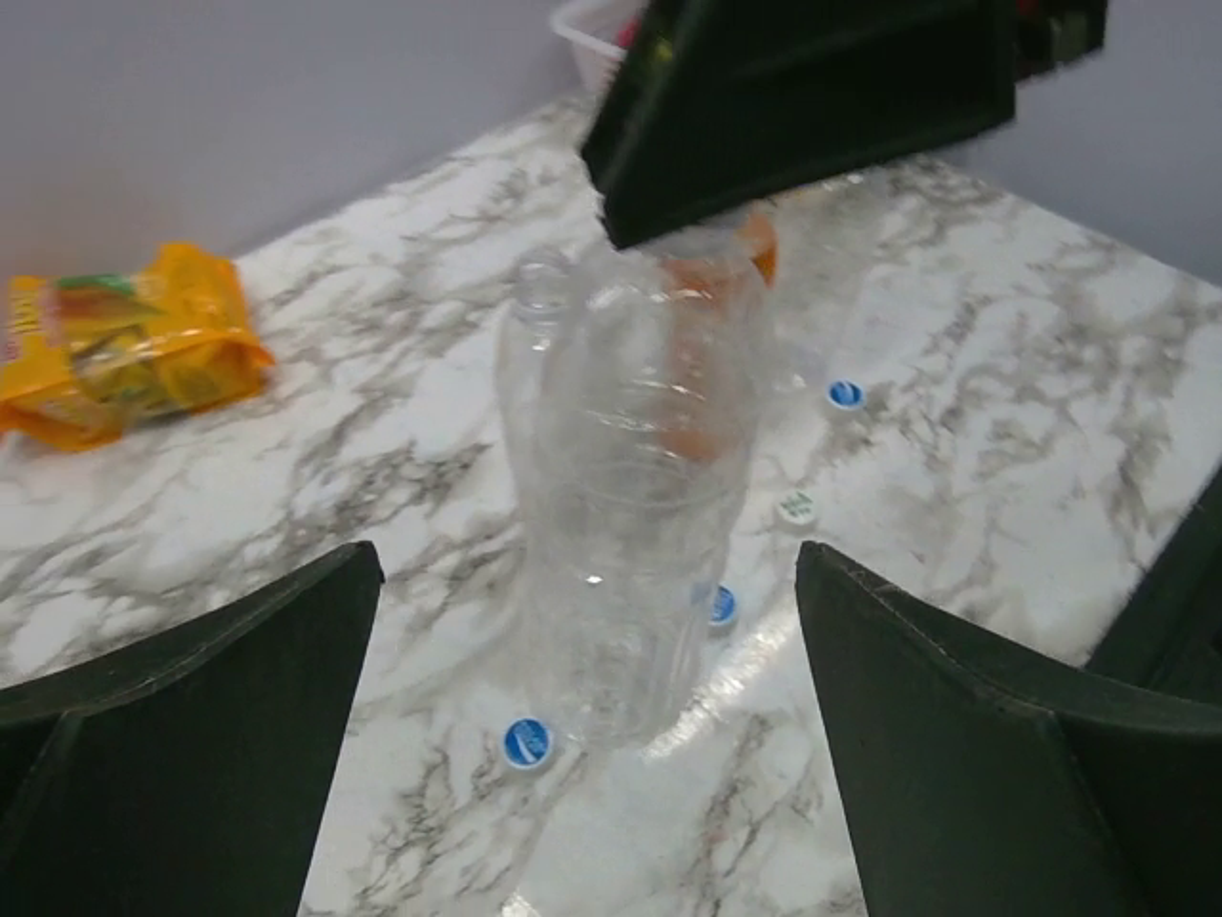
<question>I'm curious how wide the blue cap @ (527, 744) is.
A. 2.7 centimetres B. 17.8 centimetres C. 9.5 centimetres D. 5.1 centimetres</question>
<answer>A</answer>
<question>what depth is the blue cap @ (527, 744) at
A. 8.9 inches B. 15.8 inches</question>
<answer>B</answer>
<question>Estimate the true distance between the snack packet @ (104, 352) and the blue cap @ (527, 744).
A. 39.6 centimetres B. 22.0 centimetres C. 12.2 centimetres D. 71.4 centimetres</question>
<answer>A</answer>
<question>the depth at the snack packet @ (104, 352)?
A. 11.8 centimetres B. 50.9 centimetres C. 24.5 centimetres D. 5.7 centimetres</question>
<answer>B</answer>
